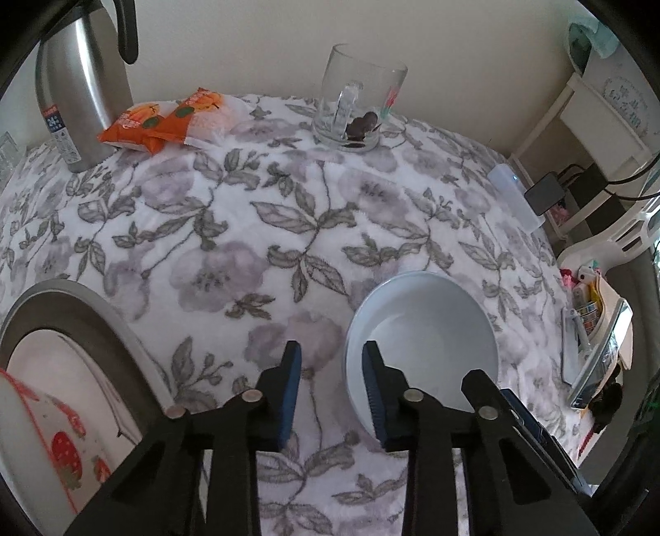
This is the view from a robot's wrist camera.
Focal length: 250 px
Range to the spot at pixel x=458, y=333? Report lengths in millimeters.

Its depth is about 162 mm.

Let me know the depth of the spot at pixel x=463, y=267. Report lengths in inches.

9.0 in from the camera.

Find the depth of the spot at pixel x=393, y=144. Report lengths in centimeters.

Somewhere near 28.5 cm.

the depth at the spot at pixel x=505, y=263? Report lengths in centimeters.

That's 25.0 cm.

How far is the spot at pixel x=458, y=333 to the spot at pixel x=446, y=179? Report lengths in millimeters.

Estimated: 214 mm.

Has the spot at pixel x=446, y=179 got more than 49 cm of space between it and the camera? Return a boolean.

false

